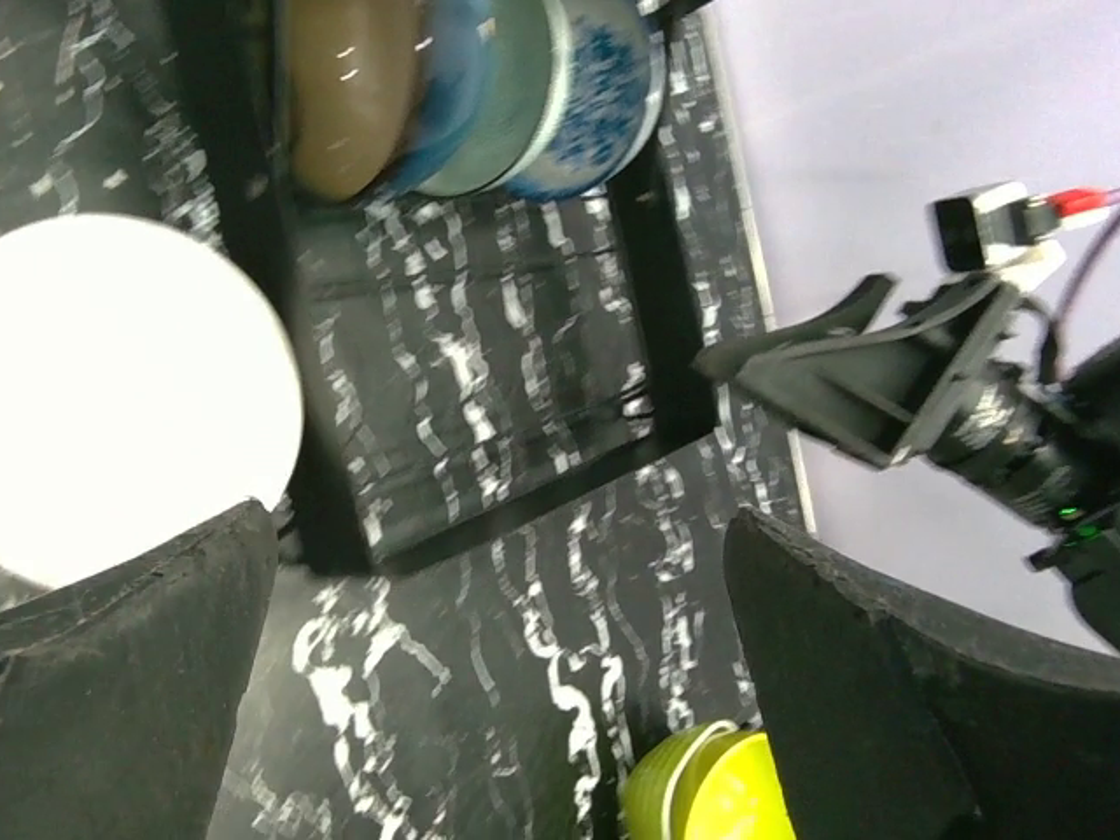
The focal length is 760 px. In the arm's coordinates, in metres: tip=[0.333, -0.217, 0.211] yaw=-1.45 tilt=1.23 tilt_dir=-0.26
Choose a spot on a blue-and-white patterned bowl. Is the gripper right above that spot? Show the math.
Blue-and-white patterned bowl: at (608, 77)
Going straight down, the gripper lands at: (121, 543)
Gap right in the image ≈ 0.178 m
Gap up in the image ≈ 0.239 m
Image right, in the arm's axes = (cos(yaw), sin(yaw)) = (cos(-1.45), sin(-1.45)) = (0.121, -0.993)
Image up, in the arm's axes = (-sin(yaw), cos(yaw)) = (0.993, 0.121)
Move = gap right · image right + gap up · image up = 0.178 · (0.121, -0.993) + 0.239 · (0.993, 0.121) = (0.259, -0.148) m
Target = tip + move = (0.333, -0.217) + (0.259, -0.148) = (0.592, -0.365) m
Distance to move = √(0.259² + (-0.148)²) = 0.298 m
Lined up (within 0.02 m)? 0.298 ≥ 0.02, so no
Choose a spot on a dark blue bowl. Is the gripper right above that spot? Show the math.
Dark blue bowl: at (459, 35)
Going straight down, the gripper lands at: (121, 543)
Gap right in the image ≈ 0.050 m
Gap up in the image ≈ 0.174 m
Image right, in the arm's axes = (cos(yaw), sin(yaw)) = (cos(-1.45), sin(-1.45)) = (0.121, -0.993)
Image up, in the arm's axes = (-sin(yaw), cos(yaw)) = (0.993, 0.121)
Move = gap right · image right + gap up · image up = 0.050 · (0.121, -0.993) + 0.174 · (0.993, 0.121) = (0.179, -0.029) m
Target = tip + move = (0.333, -0.217) + (0.179, -0.029) = (0.512, -0.246) m
Distance to move = √(0.179² + (-0.029)²) = 0.181 m
Lined up (within 0.02 m)? 0.181 ≥ 0.02, so no
